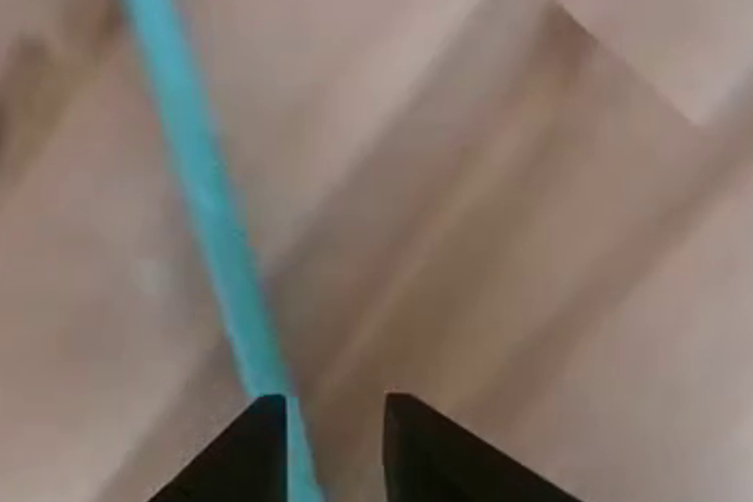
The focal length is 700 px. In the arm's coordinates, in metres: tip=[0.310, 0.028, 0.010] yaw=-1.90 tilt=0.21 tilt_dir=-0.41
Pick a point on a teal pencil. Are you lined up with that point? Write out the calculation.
Teal pencil: at (166, 54)
Going straight down, the gripper lands at: (333, 389)
Gap right in the picture ~ -0.028 m
Gap up in the picture ~ 0.058 m
Picture right, in the arm's axes = (cos(yaw), sin(yaw)) = (cos(-1.90), sin(-1.90)) = (-0.323, -0.946)
Picture up, in the arm's axes = (-sin(yaw), cos(yaw)) = (0.946, -0.323)
Move = gap right * picture right + gap up * picture up = -0.028 * (-0.323, -0.946) + 0.058 * (0.946, -0.323) = (0.064, 0.008) m
Target = tip + move = (0.310, 0.028) + (0.064, 0.008) = (0.374, 0.036) m
Distance to move = sqrt(0.064**2 + 0.008**2) = 0.064 m
Lined up (within 0.02 m)? 0.064 >= 0.02, so no
